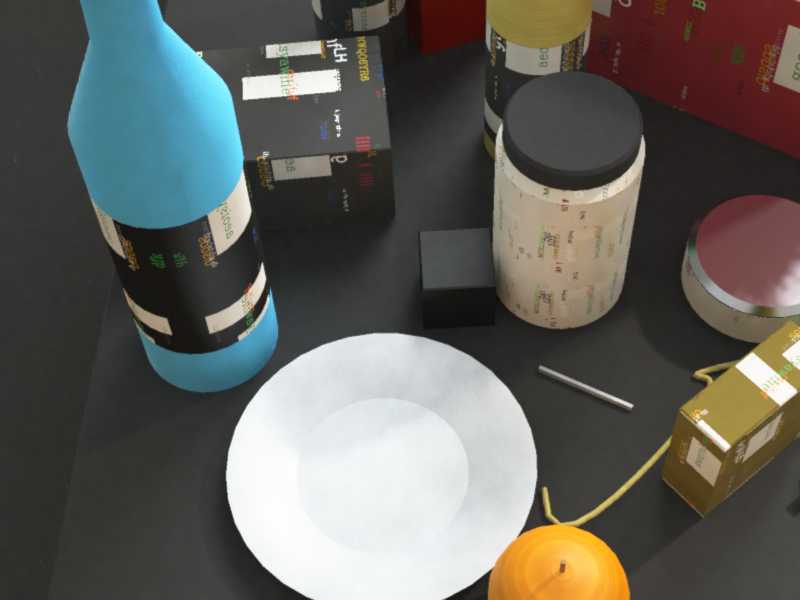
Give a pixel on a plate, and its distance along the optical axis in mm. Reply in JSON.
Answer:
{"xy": [381, 470], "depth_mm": 724}

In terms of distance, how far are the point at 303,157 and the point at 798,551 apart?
13.32 inches

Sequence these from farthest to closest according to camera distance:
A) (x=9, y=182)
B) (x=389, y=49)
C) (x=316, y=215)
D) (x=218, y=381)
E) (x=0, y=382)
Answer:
(x=9, y=182) > (x=0, y=382) > (x=389, y=49) > (x=316, y=215) > (x=218, y=381)

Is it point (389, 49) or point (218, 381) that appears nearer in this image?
point (218, 381)

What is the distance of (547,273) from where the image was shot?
726 mm

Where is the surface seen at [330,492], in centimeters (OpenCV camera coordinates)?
(-3.6, 10.1, 71.8)

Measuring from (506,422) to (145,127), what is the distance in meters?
0.256

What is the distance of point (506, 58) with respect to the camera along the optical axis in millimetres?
766

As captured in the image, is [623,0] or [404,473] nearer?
[404,473]

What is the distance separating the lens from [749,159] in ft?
2.751

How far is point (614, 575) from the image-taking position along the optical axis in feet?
2.081

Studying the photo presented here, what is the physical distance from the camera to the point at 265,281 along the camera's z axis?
2.396 ft

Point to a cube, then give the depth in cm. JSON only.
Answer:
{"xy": [457, 278], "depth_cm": 74.7}

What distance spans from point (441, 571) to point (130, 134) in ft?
0.865

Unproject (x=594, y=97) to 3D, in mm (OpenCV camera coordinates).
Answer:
(98, -102, 687)

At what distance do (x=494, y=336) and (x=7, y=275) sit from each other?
113.8 cm

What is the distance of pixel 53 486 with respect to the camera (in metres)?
1.589

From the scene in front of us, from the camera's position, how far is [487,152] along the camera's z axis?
2.787 feet

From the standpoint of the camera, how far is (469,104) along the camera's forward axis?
2.863 feet
